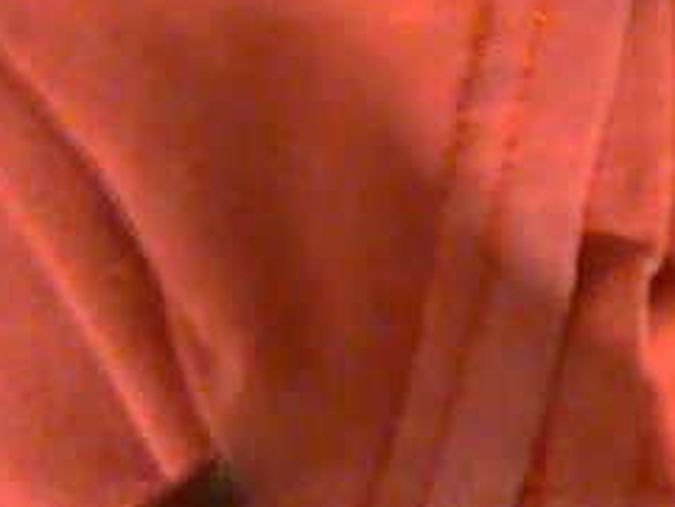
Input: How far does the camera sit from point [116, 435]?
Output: Approximately 110 millimeters.
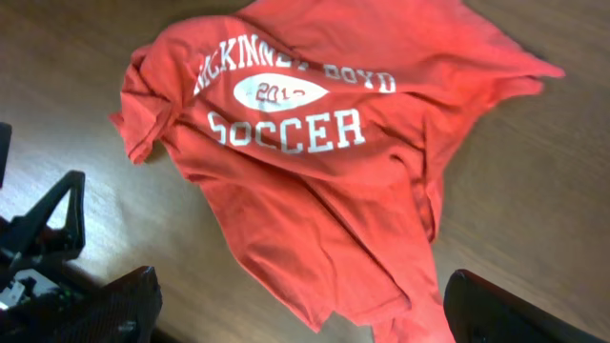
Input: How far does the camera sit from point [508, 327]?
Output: Approximately 68 millimeters.
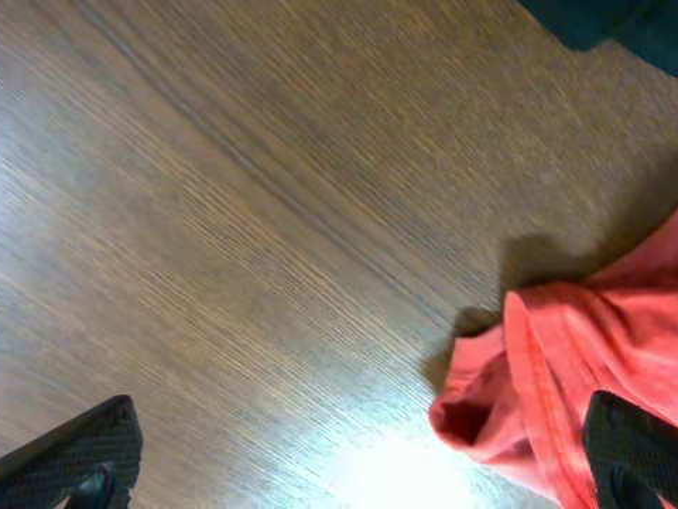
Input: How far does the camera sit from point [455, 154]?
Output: Approximately 192 millimeters.
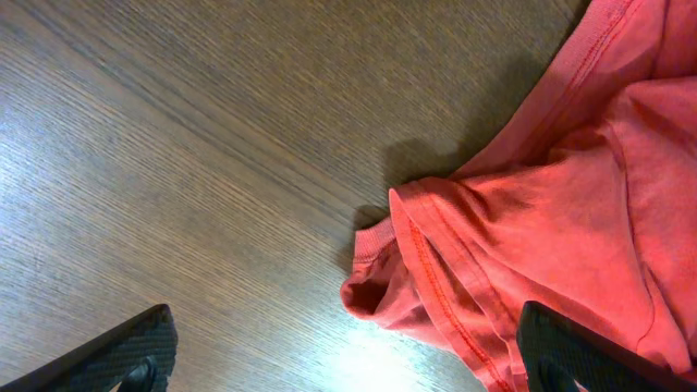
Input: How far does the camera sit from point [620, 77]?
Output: Approximately 193 millimeters.
